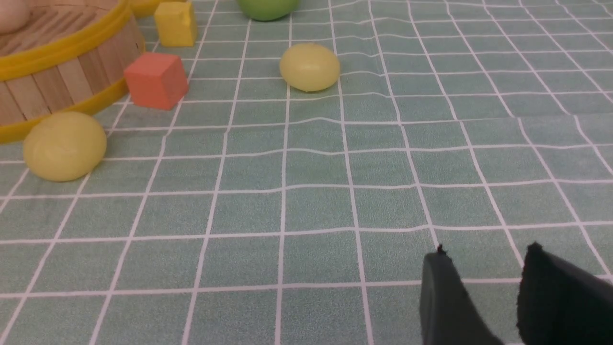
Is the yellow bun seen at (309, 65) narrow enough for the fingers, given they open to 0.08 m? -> Yep.
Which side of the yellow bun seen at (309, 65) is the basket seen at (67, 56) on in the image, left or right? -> left
